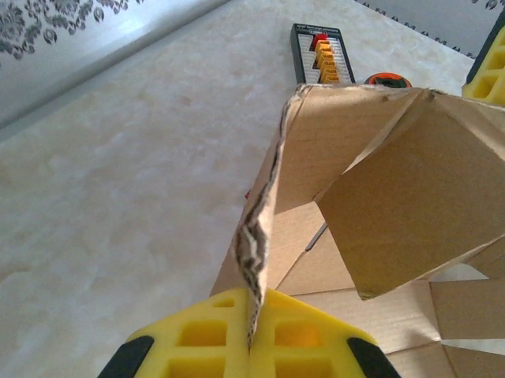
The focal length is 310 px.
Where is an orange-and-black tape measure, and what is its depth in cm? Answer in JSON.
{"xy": [387, 79], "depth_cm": 34.7}
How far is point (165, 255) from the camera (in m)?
0.252
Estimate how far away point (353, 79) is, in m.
0.373
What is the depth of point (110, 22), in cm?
35.2
